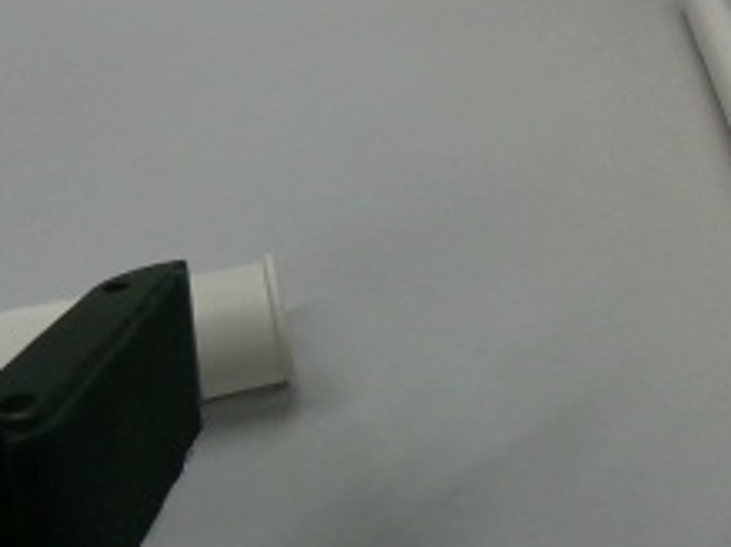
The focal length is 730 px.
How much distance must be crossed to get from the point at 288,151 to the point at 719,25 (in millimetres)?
143

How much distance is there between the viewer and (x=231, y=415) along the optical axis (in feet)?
0.488

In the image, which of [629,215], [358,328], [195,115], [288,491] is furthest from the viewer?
[195,115]

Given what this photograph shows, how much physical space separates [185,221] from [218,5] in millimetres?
91

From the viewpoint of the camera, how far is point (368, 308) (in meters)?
0.164

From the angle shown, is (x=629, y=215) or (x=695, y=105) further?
(x=695, y=105)

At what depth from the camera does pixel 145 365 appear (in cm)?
8.4

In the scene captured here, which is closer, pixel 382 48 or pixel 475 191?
pixel 475 191

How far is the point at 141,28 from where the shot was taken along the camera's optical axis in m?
0.225

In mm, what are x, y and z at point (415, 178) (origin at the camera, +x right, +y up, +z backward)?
(13, 25, -188)

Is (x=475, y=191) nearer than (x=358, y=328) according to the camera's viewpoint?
No

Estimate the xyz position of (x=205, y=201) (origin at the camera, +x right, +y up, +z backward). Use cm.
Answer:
(-3.9, 1.8, -18.3)

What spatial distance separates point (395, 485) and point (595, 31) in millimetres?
163

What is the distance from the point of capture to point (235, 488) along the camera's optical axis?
0.140 meters

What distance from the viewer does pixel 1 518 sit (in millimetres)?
67

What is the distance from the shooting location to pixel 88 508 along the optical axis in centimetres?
7.2

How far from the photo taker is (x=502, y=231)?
177mm

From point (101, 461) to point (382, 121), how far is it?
5.63 inches

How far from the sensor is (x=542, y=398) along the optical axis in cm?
15.0

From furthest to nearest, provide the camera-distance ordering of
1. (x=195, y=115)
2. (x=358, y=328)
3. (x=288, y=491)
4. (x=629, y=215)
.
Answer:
(x=195, y=115) > (x=629, y=215) > (x=358, y=328) > (x=288, y=491)

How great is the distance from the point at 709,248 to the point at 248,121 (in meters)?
0.125

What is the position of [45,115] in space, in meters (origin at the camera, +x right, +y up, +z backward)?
(-0.086, 0.043, -0.201)
